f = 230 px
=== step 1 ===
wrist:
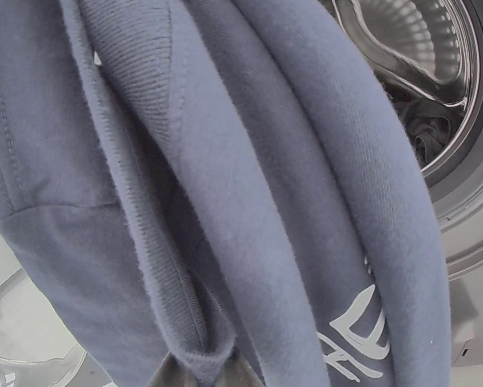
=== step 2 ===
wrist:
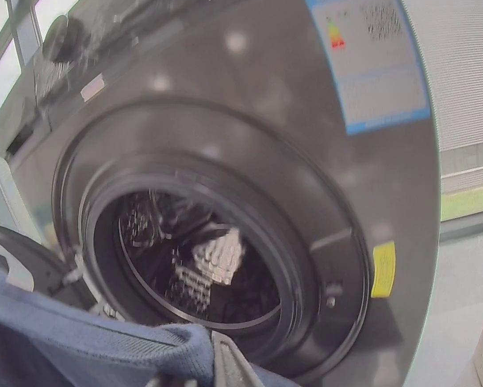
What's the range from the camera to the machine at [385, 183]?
I'd estimate 0.173 metres.
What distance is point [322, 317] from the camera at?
Maybe 0.233 metres.
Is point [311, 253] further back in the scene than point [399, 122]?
Yes
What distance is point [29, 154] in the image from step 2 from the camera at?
About 0.271 metres.
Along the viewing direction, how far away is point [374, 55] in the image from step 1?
Roughly 0.358 metres from the viewpoint.
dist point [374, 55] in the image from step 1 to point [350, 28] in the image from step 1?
~0.062 metres
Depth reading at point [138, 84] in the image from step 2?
Roughly 0.194 metres from the viewpoint.
